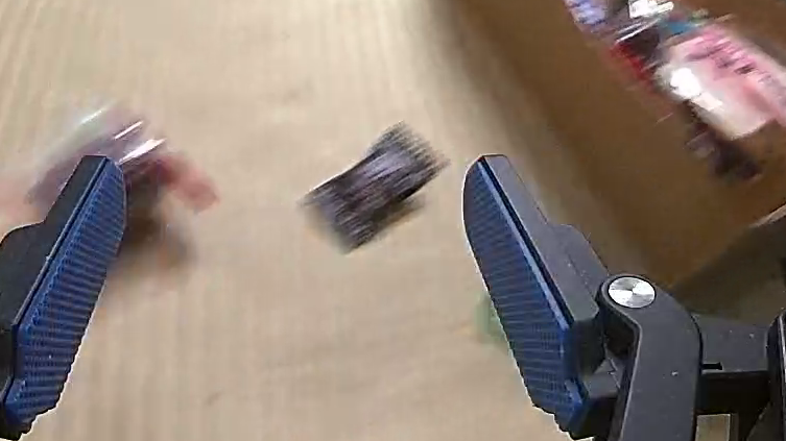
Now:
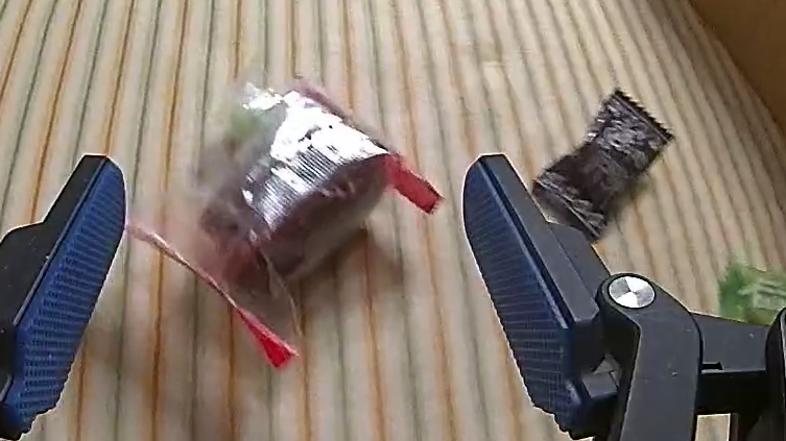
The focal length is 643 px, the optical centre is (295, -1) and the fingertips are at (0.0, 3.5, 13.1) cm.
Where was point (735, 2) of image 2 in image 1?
[539, 57]
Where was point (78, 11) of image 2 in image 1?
out of view
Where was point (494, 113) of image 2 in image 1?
[280, 143]
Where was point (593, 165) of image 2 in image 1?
[357, 186]
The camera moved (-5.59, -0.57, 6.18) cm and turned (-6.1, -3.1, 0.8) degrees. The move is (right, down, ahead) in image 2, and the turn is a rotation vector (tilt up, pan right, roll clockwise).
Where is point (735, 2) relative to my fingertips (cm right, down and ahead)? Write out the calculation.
In image 1: (539, 57)
Lens distortion: too large to triangulate
Depth ≈ 23.1 cm
Right of the camera ≈ 19.1 cm
Down from the camera ≈ 0.2 cm
Offset = (right, down, depth) - fingertips = (19.1, 0.2, 23.1) - (0.0, 3.5, 13.1) = (19.1, -3.3, 10.0) cm
If I closed now, would that point be between the fingertips? no
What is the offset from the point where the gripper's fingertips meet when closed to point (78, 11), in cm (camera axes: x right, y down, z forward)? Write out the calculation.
In image 1: out of view, so can't triangulate
Depth ≈ 21.1 cm
Right of the camera ≈ -7.4 cm
Down from the camera ≈ 0.4 cm
Offset = (right, down, depth) - fingertips = (-7.4, 0.4, 21.1) - (0.0, 3.5, 13.1) = (-7.4, -3.1, 8.0) cm
If I closed now, would that point be between the fingertips? no
